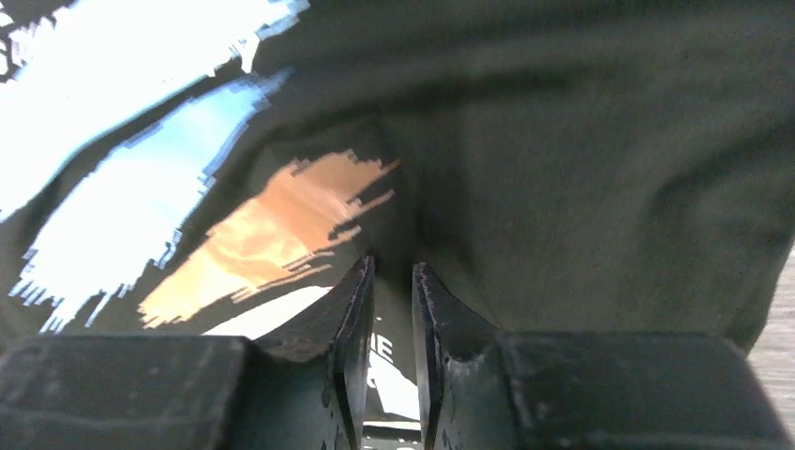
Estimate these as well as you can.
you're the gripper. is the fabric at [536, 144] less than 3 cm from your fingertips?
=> No
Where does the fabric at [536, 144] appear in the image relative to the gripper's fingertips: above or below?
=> Above
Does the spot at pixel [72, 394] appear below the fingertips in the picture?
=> Yes
